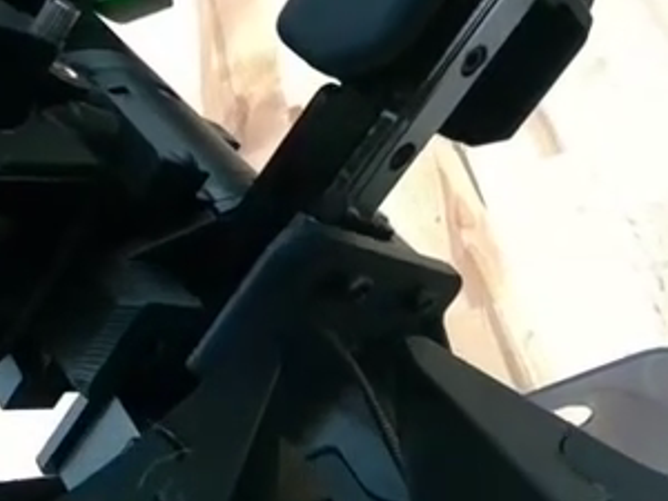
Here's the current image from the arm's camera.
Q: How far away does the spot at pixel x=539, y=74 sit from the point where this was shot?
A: 138 mm, roughly.
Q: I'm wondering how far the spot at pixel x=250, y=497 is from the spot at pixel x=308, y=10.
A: Around 68 mm, point to point.
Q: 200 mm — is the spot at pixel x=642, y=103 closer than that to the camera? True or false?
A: False
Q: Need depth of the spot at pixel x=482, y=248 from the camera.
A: Estimated at 341 mm.
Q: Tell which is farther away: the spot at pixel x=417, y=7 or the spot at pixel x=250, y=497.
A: The spot at pixel x=417, y=7 lies farther out.
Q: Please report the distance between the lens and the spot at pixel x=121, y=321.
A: Estimated at 116 mm.
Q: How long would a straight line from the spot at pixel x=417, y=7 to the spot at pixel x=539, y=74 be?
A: They're about 44 mm apart.
